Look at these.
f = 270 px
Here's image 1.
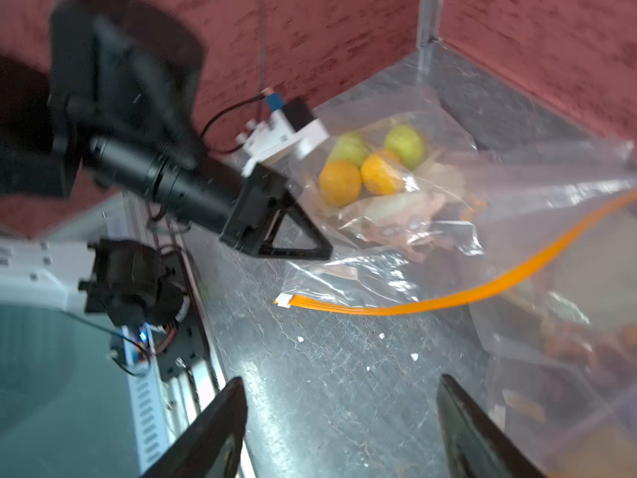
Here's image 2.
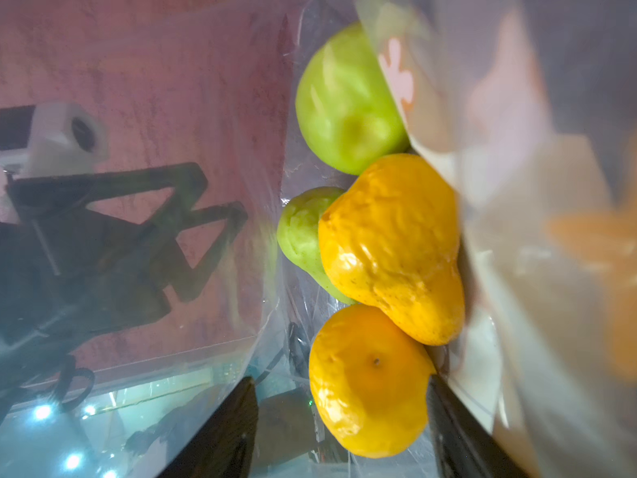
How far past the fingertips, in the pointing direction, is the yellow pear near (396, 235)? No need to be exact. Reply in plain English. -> Something like 3 cm.
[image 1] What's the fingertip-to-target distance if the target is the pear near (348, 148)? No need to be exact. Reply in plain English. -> About 42 cm from the pear near (348, 148).
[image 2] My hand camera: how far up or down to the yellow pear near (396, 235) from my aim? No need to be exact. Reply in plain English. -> Move 4 cm up.
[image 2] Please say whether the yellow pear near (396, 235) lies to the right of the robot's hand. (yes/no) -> yes
